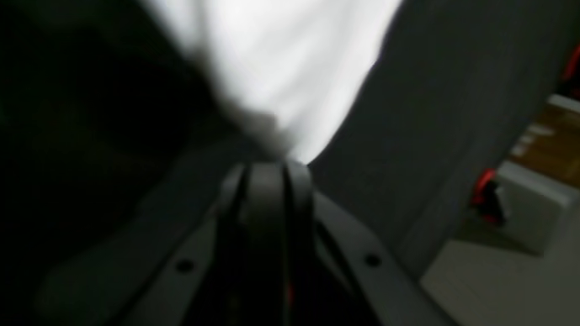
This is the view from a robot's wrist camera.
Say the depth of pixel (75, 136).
5.0 inches

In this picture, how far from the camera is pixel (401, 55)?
10.6 inches

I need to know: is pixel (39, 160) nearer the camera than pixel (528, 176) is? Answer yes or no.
yes

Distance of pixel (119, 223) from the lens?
6.1 inches

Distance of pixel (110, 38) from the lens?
4.9 inches

